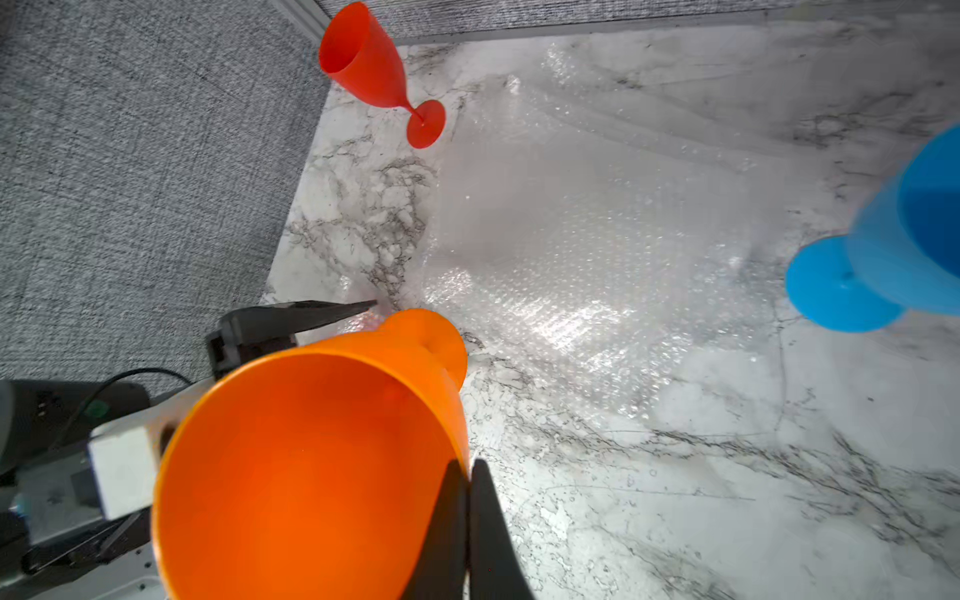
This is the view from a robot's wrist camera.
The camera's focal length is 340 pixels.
<question>How far does the camera sit from the bubble wrap at <601, 230> (centimeters)? Roughly is fine.</question>
<answer>approx. 38 centimeters</answer>
<question>How broad is the bubble wrap at <601, 230> (centimeters)? Roughly is fine.</question>
<answer>approx. 40 centimeters</answer>
